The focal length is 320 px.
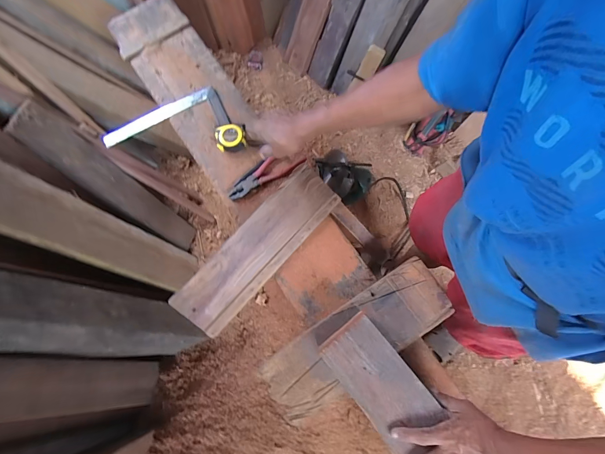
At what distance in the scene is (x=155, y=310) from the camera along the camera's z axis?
2.770ft

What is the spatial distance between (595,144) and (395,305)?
466 mm

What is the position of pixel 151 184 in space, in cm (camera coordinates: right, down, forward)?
(-48.7, -13.6, 103.0)

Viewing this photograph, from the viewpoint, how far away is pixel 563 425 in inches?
44.36

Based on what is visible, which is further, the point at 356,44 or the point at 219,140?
the point at 356,44

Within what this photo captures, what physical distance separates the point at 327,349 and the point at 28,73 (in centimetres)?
102.8

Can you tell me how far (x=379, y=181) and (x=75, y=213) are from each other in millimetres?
1031

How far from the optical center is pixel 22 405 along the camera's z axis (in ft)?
1.873

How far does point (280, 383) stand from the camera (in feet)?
1.985

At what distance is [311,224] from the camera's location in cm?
68.1

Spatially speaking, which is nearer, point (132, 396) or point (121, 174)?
point (132, 396)

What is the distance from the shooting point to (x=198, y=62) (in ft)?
2.623

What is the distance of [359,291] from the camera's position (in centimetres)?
66.6

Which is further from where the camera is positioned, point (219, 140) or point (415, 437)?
point (219, 140)

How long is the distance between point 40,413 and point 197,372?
0.344m

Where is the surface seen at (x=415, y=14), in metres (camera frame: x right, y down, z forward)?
(0.386, -0.727, 1.090)

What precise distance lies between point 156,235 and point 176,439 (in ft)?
1.798

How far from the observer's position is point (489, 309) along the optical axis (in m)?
0.544

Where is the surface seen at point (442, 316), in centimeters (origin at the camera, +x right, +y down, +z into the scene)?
(27.5, 17.5, 62.3)

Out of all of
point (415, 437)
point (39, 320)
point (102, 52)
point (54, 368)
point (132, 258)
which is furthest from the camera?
point (102, 52)

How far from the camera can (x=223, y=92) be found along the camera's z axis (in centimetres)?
77.3

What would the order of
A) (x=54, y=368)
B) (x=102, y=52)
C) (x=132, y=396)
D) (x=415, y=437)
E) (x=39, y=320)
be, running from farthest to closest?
(x=102, y=52) > (x=132, y=396) > (x=54, y=368) > (x=39, y=320) > (x=415, y=437)

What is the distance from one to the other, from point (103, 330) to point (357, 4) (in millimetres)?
1290
